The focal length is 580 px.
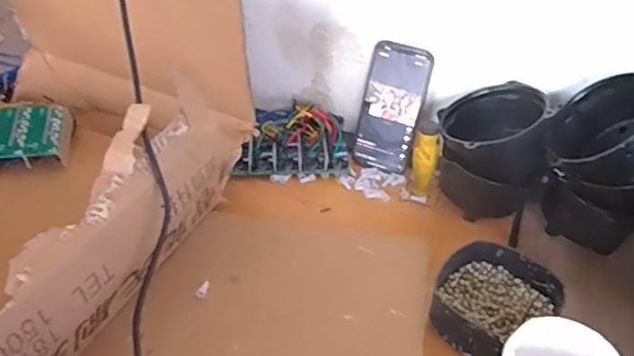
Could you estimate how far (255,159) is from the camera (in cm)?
76.8

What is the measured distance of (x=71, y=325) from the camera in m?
0.478

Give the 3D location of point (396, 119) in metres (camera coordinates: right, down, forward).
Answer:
(0.107, -0.077, 0.766)

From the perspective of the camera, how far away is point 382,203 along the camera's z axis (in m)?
0.735

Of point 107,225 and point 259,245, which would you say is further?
point 259,245

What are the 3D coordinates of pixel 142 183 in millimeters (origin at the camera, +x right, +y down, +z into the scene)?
(-152, 6, 525)

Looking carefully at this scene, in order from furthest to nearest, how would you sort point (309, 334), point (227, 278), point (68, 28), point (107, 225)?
1. point (68, 28)
2. point (227, 278)
3. point (309, 334)
4. point (107, 225)

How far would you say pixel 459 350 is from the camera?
0.539 m

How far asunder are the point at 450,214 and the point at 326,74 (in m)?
0.267

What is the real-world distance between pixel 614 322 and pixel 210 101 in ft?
1.664

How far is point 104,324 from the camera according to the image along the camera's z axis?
1.804 feet

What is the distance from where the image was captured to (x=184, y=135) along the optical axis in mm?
575

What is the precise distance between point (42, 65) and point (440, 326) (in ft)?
2.068

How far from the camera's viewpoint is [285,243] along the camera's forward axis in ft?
2.151

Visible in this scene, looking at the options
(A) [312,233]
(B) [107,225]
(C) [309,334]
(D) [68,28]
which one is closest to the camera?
(B) [107,225]

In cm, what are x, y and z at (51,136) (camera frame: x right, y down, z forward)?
(-28.3, -4.3, 65.7)

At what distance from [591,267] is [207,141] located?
18.48 inches

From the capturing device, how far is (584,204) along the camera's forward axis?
2.184 ft

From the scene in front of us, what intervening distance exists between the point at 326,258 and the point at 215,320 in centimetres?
14.0

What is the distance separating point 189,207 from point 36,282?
7.15 inches

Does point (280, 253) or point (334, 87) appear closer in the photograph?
point (280, 253)

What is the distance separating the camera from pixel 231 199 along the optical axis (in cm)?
70.6

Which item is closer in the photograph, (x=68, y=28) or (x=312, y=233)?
(x=312, y=233)
